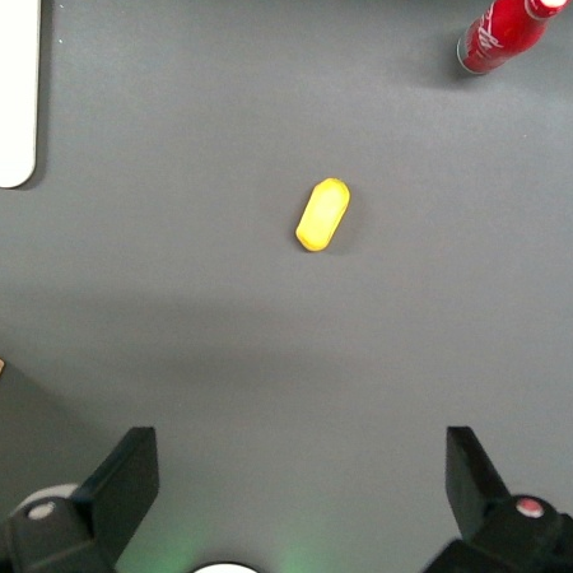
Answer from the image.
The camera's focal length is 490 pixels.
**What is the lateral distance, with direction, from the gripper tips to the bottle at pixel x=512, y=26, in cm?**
16.2 cm right

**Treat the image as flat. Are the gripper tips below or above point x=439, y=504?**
above

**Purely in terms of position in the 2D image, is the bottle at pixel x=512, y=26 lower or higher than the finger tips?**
higher

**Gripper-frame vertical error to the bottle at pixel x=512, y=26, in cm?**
22.0 cm up

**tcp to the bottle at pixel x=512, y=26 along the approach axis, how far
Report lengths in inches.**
11.0 in

